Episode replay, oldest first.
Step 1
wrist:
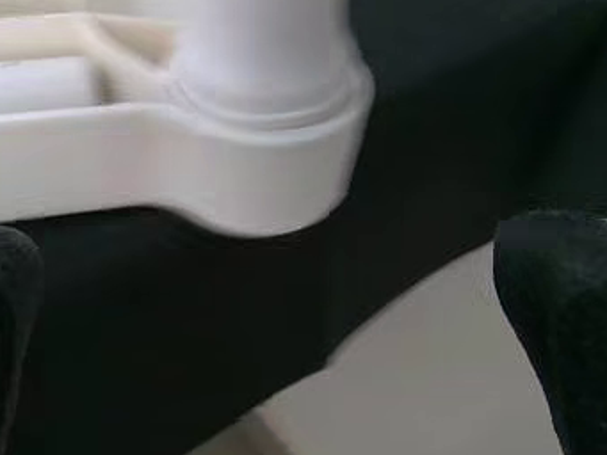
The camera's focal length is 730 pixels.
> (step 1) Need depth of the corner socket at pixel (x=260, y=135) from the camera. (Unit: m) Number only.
0.206
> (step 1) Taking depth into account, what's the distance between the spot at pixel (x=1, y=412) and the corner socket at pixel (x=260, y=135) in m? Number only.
0.134
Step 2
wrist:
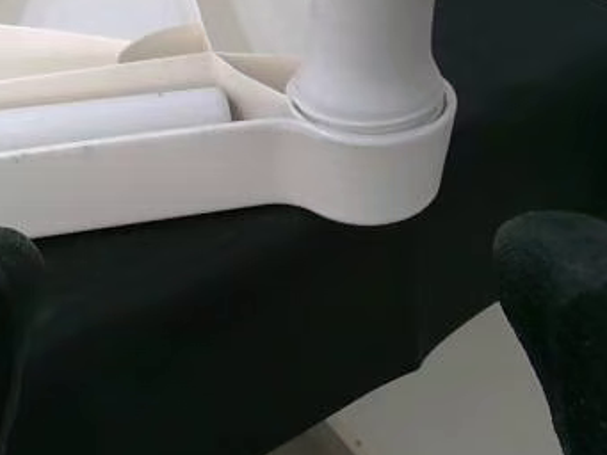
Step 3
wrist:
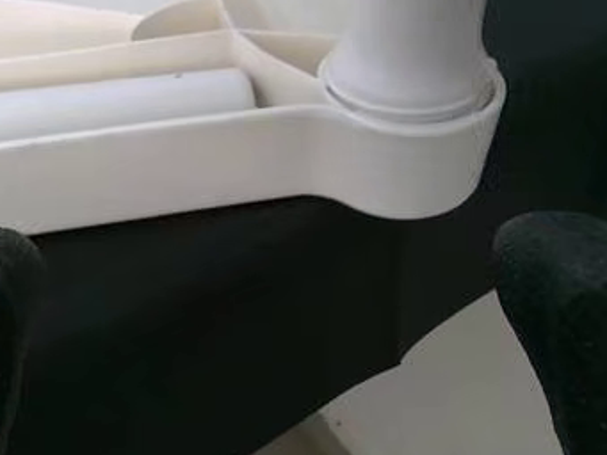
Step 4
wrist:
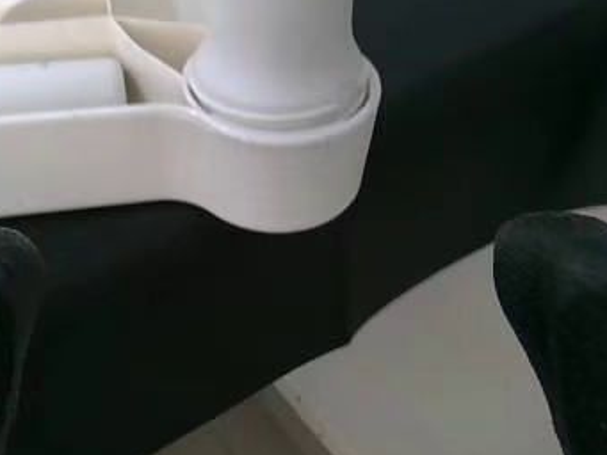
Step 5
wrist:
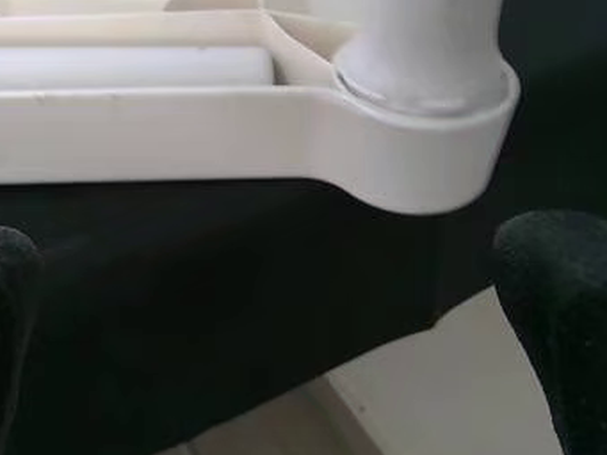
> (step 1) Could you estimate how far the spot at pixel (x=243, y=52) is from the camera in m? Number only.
0.198
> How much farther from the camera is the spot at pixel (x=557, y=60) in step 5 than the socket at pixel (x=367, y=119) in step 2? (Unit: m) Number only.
0.102
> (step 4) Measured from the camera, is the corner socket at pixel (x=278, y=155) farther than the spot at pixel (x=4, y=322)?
yep
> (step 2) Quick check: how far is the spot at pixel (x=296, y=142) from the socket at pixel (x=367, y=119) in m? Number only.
0.027
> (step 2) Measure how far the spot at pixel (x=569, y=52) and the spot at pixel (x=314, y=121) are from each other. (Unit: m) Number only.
0.185
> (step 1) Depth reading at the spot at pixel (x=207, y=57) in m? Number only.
0.206
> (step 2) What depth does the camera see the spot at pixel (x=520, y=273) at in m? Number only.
0.096
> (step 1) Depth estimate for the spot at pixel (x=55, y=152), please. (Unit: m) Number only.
0.211
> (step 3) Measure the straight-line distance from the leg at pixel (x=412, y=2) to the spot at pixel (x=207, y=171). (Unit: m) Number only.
0.083
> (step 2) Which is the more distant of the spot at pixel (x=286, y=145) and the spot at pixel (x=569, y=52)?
spot at pixel (x=569, y=52)
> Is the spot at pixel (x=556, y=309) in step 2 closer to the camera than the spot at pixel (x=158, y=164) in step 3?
yep
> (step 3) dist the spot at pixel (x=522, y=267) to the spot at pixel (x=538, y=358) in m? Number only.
0.011
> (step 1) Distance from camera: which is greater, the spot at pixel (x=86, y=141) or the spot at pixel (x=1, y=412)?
spot at pixel (x=86, y=141)
